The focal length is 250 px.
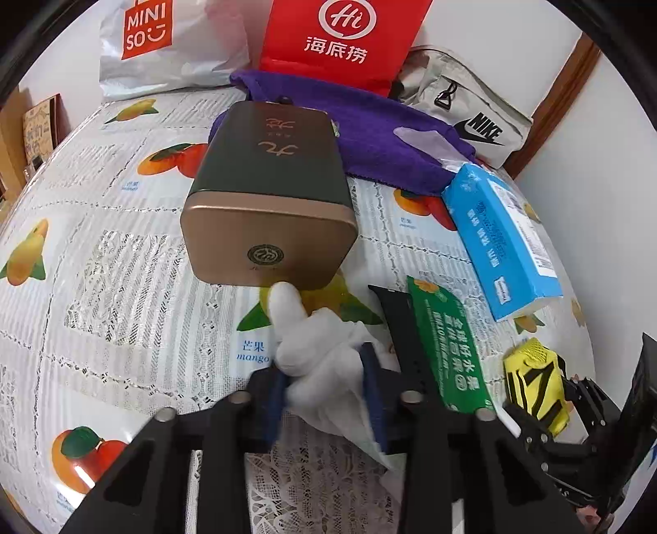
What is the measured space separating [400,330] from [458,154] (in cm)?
31.0

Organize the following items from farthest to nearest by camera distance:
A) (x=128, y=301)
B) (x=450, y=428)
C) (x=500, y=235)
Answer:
(x=500, y=235), (x=128, y=301), (x=450, y=428)

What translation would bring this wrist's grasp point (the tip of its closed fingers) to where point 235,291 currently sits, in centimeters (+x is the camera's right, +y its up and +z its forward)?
(-5.2, 3.1, 1.0)

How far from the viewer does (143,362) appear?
0.337ft

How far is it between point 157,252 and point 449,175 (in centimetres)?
27.7

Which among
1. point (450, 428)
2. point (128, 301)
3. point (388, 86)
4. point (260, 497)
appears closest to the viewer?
point (450, 428)

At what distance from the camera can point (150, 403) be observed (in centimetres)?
9.4

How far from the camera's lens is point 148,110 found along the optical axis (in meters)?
0.208

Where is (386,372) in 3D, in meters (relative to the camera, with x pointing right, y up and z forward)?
(0.024, -0.034, 0.091)

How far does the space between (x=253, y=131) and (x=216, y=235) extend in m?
0.069

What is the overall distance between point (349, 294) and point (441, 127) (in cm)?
37.9

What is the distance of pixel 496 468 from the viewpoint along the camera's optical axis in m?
0.041

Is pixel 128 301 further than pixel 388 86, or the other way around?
pixel 388 86

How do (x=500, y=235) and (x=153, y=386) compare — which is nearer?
(x=153, y=386)

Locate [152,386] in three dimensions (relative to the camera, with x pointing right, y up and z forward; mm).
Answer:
(-87, -51, 99)

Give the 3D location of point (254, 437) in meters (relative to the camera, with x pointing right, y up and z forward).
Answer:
(-0.020, -0.044, 0.062)

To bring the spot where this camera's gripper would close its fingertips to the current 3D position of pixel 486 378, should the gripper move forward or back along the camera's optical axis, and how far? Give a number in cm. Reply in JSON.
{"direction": "forward", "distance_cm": 3.0}

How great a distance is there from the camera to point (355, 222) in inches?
4.36

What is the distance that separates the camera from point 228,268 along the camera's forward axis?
0.409 ft

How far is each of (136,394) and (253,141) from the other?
146mm

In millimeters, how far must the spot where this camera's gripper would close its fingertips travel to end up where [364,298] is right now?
50

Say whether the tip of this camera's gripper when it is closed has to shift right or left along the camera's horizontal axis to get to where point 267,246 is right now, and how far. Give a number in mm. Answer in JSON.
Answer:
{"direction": "left", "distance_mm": 26}

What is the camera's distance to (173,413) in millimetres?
64

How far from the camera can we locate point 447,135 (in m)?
0.336

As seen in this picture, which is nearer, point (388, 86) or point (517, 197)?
point (388, 86)

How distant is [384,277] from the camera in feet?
0.584

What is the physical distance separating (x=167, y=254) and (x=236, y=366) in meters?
0.083
